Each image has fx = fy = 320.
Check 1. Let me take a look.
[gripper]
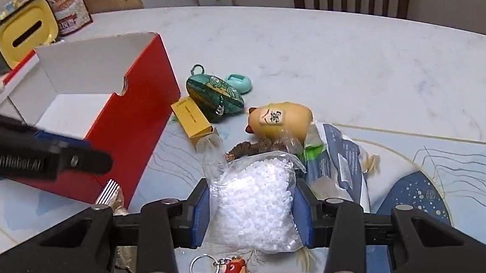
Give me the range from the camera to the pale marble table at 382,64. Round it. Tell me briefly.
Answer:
Its depth is about 46 centimeters.
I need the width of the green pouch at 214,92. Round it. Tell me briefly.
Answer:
About 5 centimeters.
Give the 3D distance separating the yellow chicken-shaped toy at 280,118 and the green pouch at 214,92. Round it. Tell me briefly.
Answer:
10 centimeters
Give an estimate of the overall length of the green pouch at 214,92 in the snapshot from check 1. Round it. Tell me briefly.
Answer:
Probably 8 centimeters.
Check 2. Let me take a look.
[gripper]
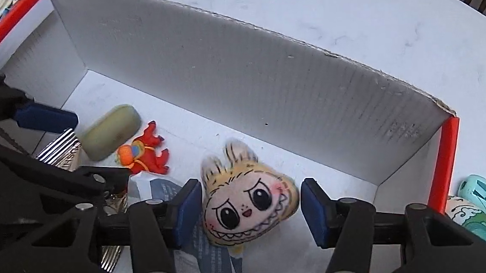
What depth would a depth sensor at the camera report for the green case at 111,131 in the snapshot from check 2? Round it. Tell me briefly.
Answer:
About 22 centimeters.
